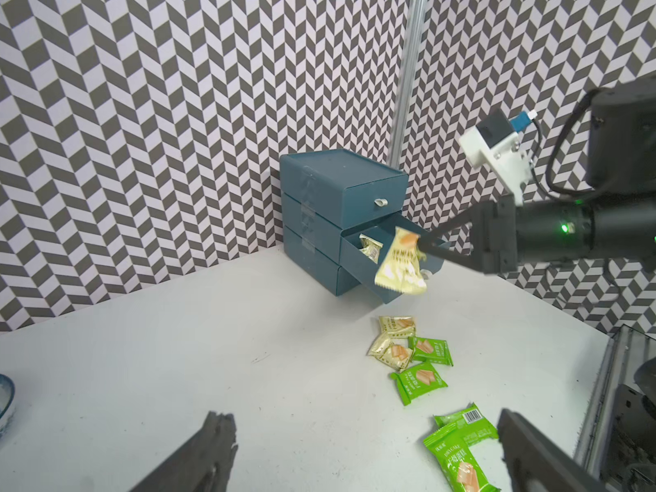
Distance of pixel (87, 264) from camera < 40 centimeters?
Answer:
no
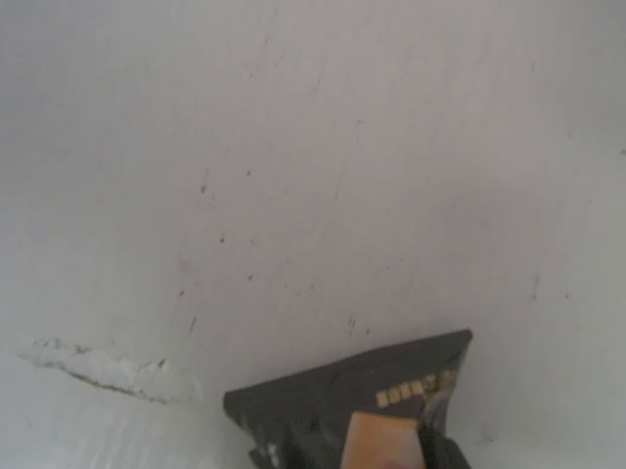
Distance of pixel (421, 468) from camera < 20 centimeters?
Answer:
yes
